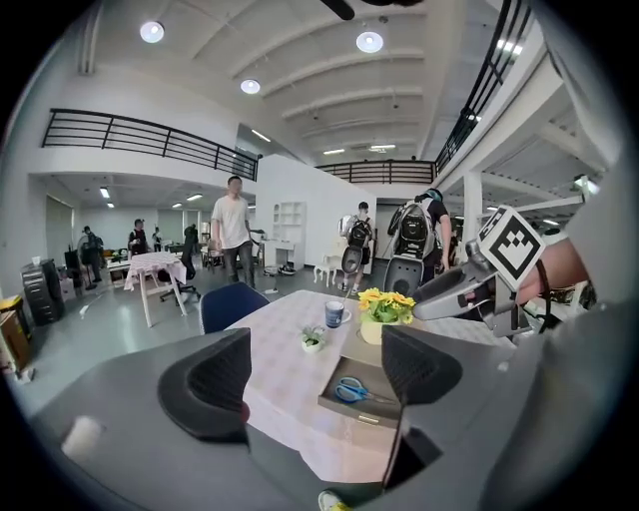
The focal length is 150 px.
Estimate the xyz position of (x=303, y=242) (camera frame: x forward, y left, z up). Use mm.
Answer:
(4110, 423, 329)

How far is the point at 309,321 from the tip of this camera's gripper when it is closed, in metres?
0.540

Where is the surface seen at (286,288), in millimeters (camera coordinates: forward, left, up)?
(2721, 600, -651)

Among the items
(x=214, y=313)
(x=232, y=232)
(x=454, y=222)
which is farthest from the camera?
(x=454, y=222)

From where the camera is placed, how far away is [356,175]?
4848mm

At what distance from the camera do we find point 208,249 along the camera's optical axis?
10.804ft

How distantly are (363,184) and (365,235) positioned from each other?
3296 millimetres

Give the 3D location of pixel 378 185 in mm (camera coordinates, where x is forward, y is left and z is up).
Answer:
(4505, -1985, 2266)

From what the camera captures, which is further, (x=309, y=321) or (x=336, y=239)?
(x=336, y=239)

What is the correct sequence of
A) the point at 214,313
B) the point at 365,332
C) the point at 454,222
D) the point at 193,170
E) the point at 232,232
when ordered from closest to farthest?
1. the point at 365,332
2. the point at 214,313
3. the point at 232,232
4. the point at 193,170
5. the point at 454,222

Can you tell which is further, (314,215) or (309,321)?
(314,215)

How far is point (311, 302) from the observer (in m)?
0.774

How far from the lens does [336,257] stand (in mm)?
3638

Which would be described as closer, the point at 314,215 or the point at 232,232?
the point at 232,232

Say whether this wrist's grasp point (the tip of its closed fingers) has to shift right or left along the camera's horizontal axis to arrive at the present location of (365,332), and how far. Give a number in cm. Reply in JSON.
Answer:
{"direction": "right", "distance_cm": 13.7}

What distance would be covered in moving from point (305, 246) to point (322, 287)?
1648mm

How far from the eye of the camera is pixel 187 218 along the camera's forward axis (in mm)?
6154

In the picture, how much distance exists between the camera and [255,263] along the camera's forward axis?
14.248 ft

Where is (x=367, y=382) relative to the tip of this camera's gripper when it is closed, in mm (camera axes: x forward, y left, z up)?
(198, -120, -280)

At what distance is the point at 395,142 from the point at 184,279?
366.58 inches

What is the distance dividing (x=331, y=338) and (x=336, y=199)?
368.7 cm

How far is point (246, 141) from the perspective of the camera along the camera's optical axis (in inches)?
217.45

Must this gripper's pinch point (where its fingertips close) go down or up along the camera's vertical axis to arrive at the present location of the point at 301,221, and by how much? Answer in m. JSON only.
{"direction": "up", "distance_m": 0.945}

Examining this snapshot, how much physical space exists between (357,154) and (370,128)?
184.4cm

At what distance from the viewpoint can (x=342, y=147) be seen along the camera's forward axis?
692.6 cm

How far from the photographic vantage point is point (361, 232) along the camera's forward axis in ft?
7.454

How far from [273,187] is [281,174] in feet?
1.541
